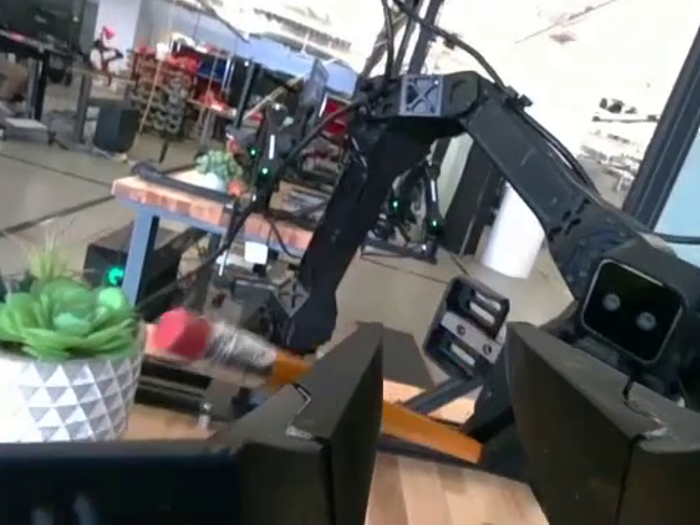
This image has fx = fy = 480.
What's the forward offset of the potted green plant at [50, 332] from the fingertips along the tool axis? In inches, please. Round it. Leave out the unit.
9
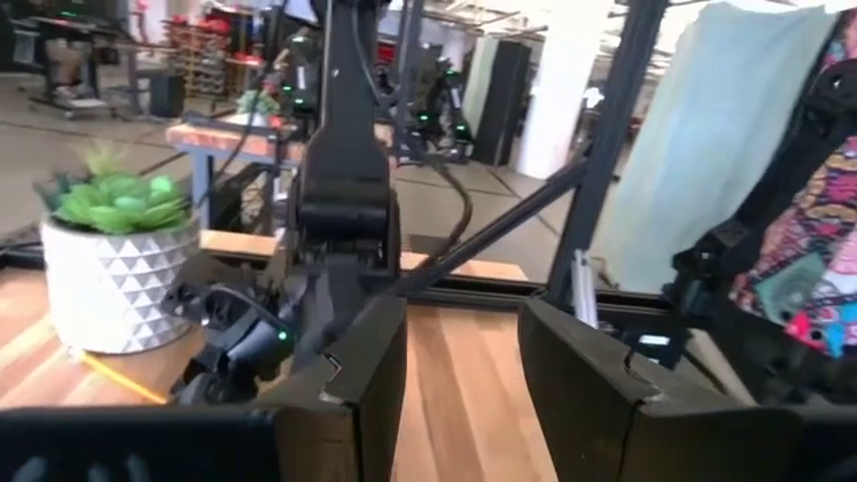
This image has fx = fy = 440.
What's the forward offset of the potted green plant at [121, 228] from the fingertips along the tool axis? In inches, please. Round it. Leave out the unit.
10
